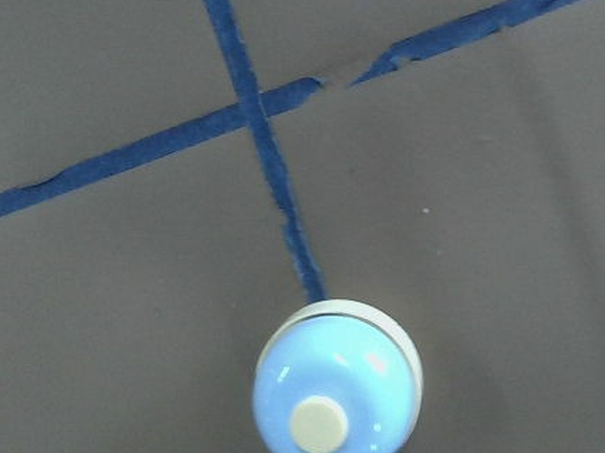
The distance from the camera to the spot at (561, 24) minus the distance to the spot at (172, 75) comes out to -3.8 centimeters.
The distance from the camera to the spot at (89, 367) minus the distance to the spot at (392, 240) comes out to 3.8 centimeters.
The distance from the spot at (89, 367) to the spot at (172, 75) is 13.0 centimeters.
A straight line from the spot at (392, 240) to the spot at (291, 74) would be 7.7 centimeters long.
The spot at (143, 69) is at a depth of 26.9 centimeters.
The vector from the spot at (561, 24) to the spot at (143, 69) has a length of 16.5 centimeters.
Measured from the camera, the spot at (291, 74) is 25.5 centimeters away.
